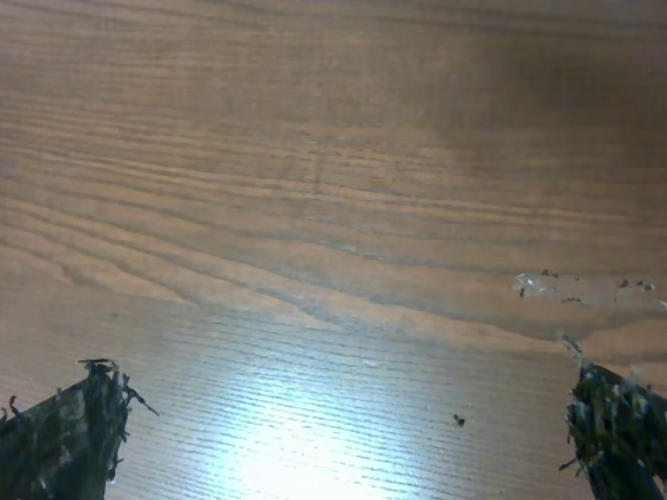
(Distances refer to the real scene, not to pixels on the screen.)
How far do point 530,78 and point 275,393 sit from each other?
0.820 ft

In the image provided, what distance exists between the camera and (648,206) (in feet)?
0.823

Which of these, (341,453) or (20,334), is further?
(20,334)

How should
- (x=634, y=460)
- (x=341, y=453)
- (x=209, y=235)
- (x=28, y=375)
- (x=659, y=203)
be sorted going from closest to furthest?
(x=634, y=460) < (x=659, y=203) < (x=341, y=453) < (x=209, y=235) < (x=28, y=375)

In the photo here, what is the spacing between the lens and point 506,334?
0.265 meters

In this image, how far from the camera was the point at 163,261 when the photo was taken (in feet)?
1.017

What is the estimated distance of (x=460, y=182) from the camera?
0.892 feet

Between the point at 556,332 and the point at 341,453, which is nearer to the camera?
the point at 556,332

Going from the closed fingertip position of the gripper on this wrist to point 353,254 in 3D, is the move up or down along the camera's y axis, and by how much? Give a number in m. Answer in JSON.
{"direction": "up", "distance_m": 0.031}

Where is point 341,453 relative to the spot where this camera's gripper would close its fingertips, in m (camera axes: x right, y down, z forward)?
(0.005, 0.094, 0.189)

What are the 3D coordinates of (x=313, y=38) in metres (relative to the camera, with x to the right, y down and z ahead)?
(-0.013, -0.138, 0.291)

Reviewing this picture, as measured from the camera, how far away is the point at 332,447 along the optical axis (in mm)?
285

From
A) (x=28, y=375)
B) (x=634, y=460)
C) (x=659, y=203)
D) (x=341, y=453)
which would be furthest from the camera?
(x=28, y=375)

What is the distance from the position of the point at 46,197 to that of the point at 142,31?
0.139 m

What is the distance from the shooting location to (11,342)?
334 millimetres

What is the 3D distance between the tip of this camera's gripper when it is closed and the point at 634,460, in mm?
55

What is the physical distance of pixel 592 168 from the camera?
0.844 feet

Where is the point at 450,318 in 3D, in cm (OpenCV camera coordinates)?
(7.1, 4.1, 27.2)

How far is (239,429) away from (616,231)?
26.1cm

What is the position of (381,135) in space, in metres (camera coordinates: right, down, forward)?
(0.030, -0.072, 0.282)

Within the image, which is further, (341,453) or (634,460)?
(341,453)

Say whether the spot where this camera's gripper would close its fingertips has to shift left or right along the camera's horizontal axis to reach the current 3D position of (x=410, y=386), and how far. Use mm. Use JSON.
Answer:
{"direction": "right", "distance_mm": 47}

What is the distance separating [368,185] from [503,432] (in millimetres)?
169

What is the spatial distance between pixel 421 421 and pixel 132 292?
0.694ft

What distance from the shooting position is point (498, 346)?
266mm

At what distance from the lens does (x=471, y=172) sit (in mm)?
271

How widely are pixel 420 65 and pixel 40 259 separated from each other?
0.299 m
